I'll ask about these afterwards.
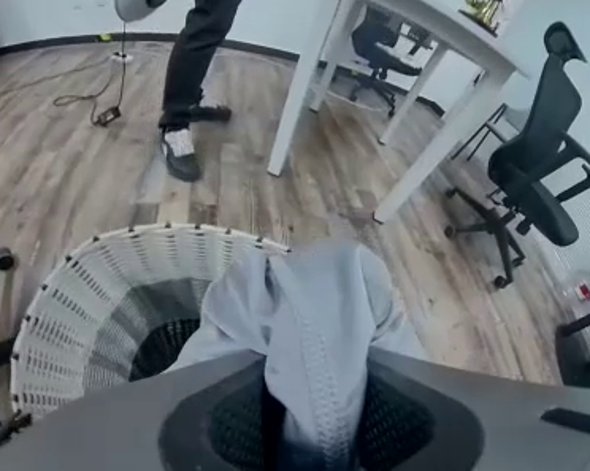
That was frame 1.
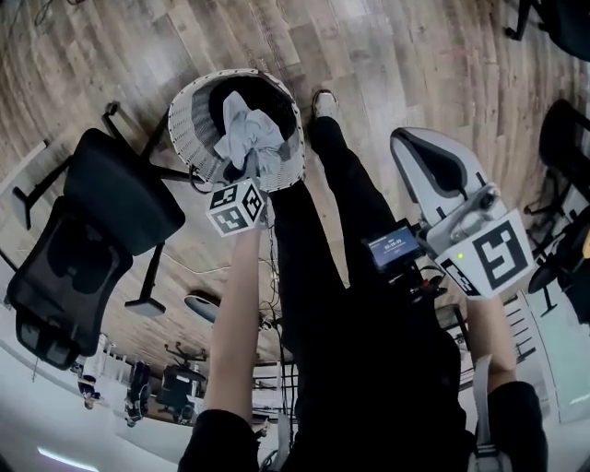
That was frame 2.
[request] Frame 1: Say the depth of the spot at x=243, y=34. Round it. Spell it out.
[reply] One hundred seventy centimetres.
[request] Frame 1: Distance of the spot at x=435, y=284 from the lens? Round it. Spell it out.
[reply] Ninety-one centimetres.
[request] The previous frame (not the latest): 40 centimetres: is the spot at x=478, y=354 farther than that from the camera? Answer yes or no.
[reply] Yes.
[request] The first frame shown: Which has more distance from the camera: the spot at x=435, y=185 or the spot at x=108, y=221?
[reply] The spot at x=435, y=185.
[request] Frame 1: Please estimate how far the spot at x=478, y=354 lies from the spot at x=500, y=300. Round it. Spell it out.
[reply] Forty centimetres.
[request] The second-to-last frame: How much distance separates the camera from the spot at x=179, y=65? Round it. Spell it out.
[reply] Sixty-six centimetres.
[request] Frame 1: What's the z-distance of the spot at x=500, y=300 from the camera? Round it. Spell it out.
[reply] Ninety-seven centimetres.
